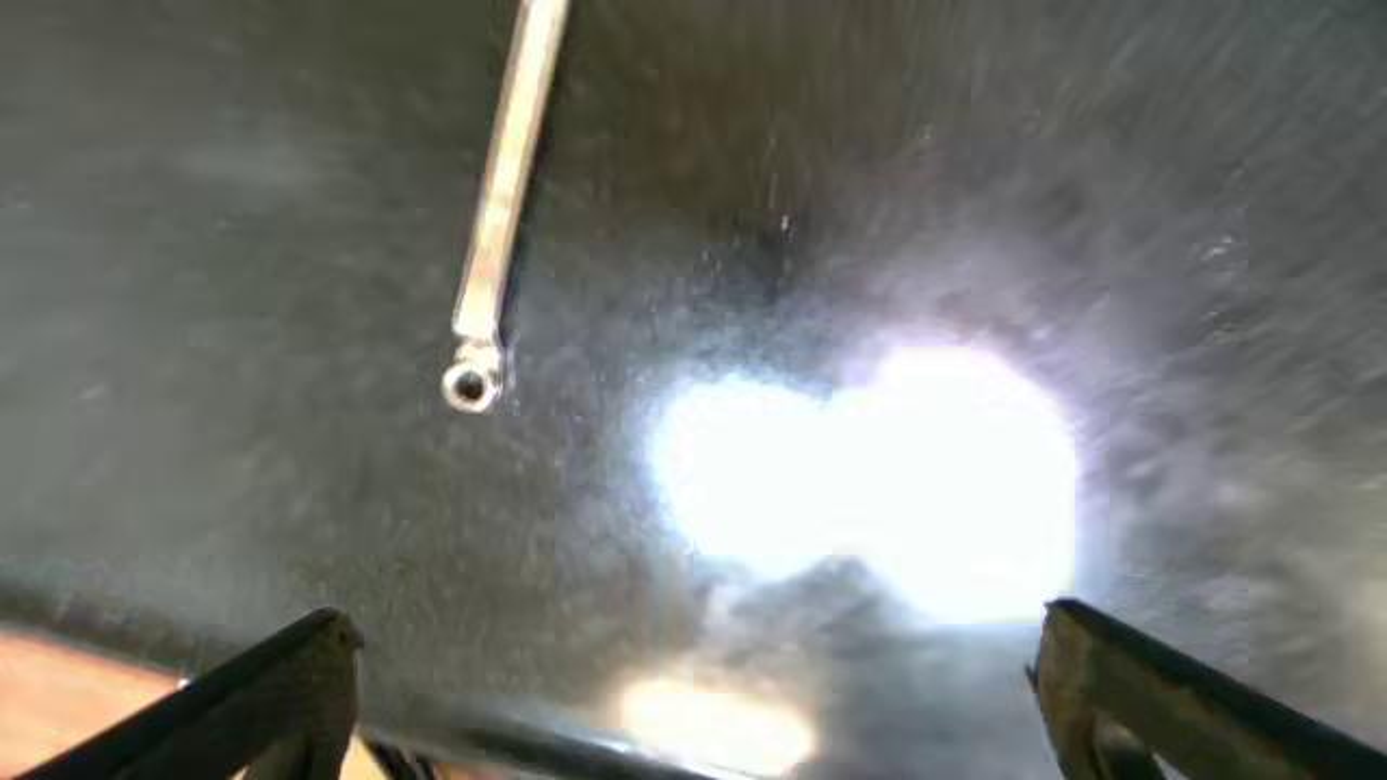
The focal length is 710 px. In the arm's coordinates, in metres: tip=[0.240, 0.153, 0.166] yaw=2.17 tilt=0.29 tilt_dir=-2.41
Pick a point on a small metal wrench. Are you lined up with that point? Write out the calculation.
Small metal wrench: pixel (499, 206)
Going straight down, the gripper lands at: (725, 412)
Error right in the picture ≈ -0.077 m
Error up in the picture ≈ 0.071 m
Picture right, in the arm's axes = (cos(yaw), sin(yaw)) = (cos(2.17), sin(2.17)) = (-0.564, 0.826)
Picture up, in the arm's axes = (-sin(yaw), cos(yaw)) = (-0.826, -0.564)
Move = error right × picture right + error up × picture up = -0.077 × (-0.564, 0.826) + 0.071 × (-0.826, -0.564) = (-0.015, -0.104) m
Goal = tip + move = (0.240, 0.153) + (-0.015, -0.104) = (0.225, 0.049) m
Length of the move = √((-0.015)² + (-0.104)²) = 0.105 m
Lined up (within 0.02 m)? 0.105 ≥ 0.02, so no
